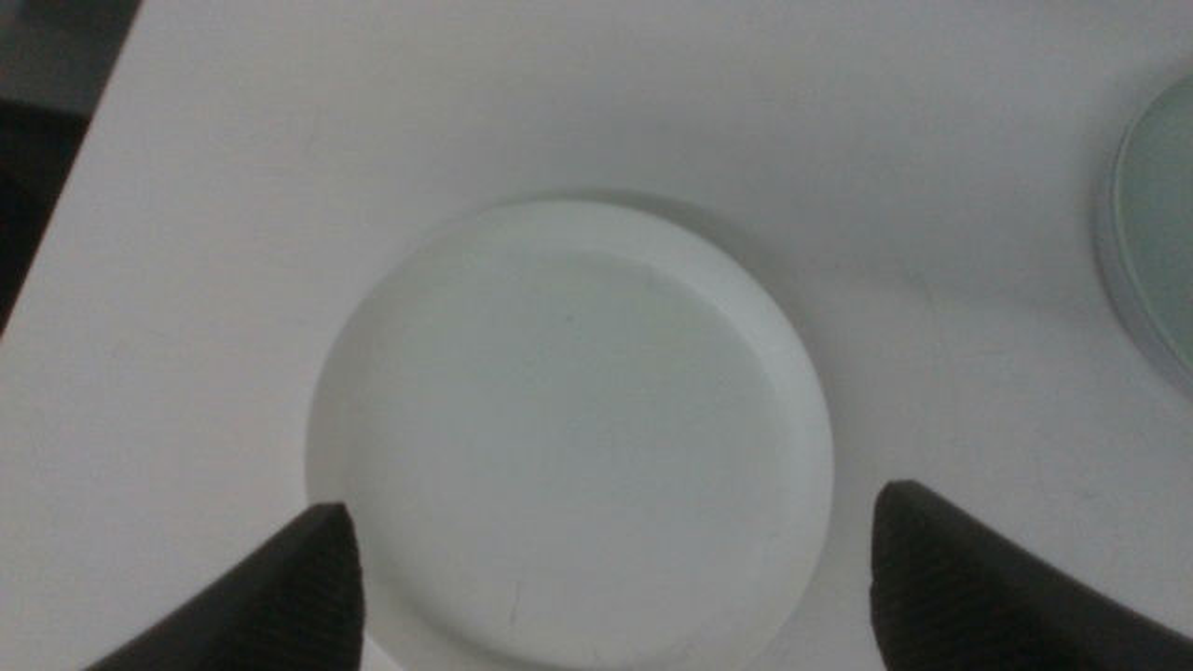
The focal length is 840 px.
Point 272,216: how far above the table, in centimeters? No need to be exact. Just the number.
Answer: 0
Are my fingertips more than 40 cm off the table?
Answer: Nope
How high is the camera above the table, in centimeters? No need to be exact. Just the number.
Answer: 30
